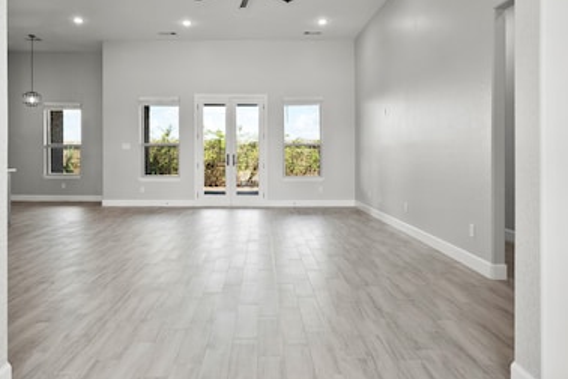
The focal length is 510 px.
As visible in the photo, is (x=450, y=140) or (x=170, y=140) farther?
(x=170, y=140)

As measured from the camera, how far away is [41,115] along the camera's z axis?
11.2 m

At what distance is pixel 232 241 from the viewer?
20.6 ft

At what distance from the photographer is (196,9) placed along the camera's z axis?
7.92m

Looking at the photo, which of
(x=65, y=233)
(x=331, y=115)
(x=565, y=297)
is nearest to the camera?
(x=565, y=297)

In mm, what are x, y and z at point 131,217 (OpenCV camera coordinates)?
(-2609, 464, 8642)

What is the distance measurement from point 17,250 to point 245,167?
539 centimetres

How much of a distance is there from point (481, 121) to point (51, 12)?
6.96 m

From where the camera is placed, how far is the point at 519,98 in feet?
7.33

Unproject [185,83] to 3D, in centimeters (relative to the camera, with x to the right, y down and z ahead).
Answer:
(-200, -215, 1013)

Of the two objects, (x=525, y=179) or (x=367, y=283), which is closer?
(x=525, y=179)

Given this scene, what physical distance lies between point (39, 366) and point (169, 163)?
803 cm

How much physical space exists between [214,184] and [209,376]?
26.7ft

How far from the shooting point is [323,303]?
144 inches

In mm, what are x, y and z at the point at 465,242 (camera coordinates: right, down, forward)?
(1693, 491, 4893)

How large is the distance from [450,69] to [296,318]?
3134 mm

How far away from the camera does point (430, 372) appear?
2.53 metres

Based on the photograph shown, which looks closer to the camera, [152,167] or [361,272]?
[361,272]

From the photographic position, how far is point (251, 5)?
25.1 feet

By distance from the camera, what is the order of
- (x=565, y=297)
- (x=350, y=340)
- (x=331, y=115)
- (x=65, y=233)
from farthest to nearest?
(x=331, y=115) → (x=65, y=233) → (x=350, y=340) → (x=565, y=297)

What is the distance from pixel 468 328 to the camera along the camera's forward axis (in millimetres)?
3168

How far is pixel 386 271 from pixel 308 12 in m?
4.99

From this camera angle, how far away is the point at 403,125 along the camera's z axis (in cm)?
672
